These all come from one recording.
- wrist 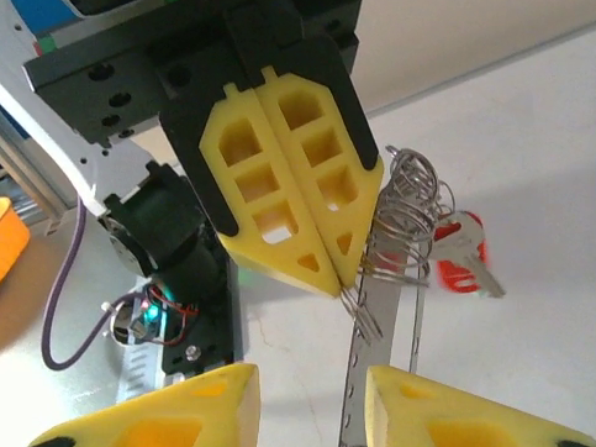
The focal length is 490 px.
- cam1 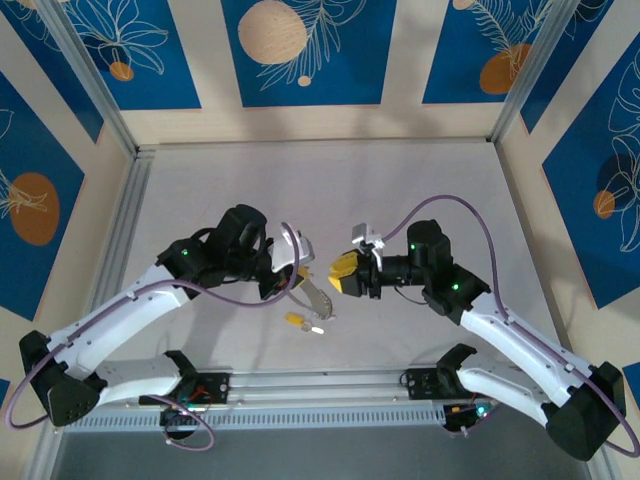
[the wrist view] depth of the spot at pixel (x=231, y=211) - 13 centimeters
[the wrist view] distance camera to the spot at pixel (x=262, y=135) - 13 centimeters
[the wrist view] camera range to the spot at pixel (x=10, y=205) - 70 centimeters
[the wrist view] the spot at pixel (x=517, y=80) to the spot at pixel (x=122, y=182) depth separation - 20 centimeters
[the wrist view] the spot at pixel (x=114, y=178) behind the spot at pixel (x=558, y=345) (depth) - 6 centimeters
